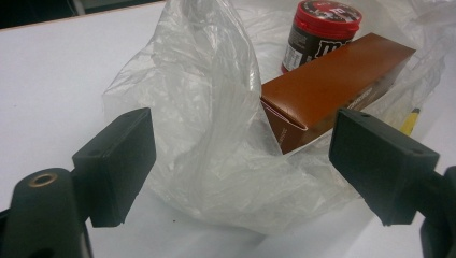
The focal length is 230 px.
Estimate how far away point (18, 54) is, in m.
0.273
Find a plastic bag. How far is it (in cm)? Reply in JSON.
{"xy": [297, 185], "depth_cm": 11.7}
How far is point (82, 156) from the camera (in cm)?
6.8
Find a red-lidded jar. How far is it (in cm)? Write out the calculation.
Position in the image: (325, 28)
Endpoints: (290, 31), (341, 45)
Apparent size = √((341 − 290)² + (45 − 31)²) = 53 px
Actual size ≈ 5.1 cm
Distance = focal length × actual size / apparent size = 230 × 5.1 / 53 = 22.1 cm
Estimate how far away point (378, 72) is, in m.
0.193
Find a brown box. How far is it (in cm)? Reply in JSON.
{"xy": [345, 79], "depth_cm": 18.1}
